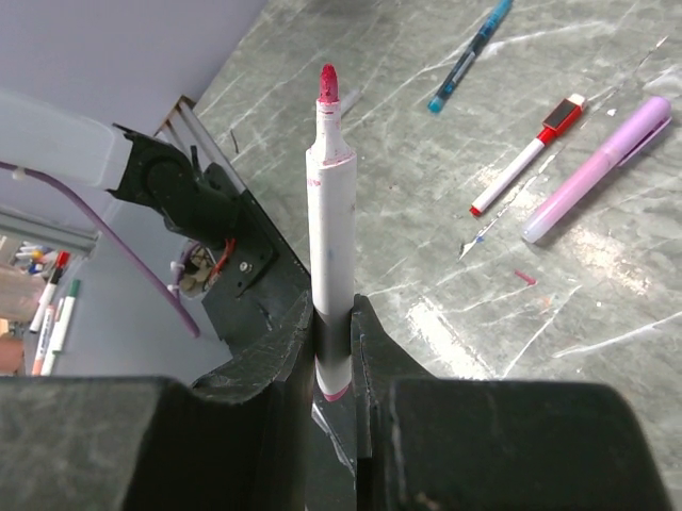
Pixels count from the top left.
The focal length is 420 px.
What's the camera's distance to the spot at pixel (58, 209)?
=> I'd say 673 mm.
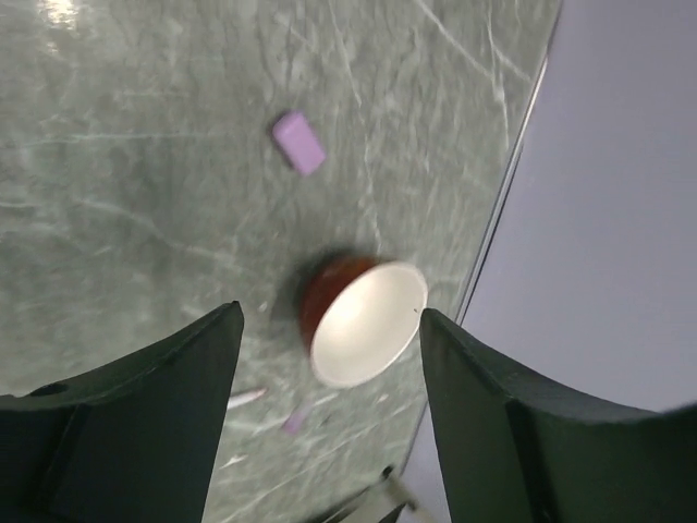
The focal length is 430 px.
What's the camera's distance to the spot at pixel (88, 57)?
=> I'd say 209 mm.
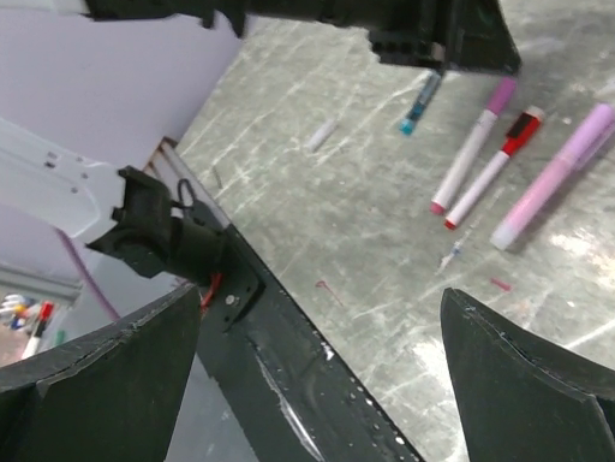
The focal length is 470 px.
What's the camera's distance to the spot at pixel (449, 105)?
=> I'd say 413 mm.
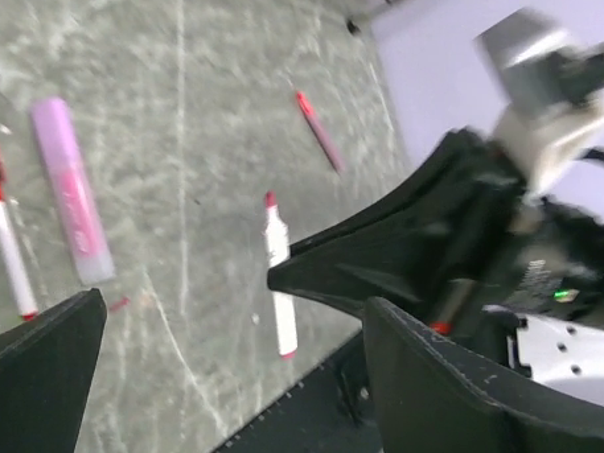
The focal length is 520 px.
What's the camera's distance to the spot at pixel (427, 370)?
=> I'd say 96 mm.
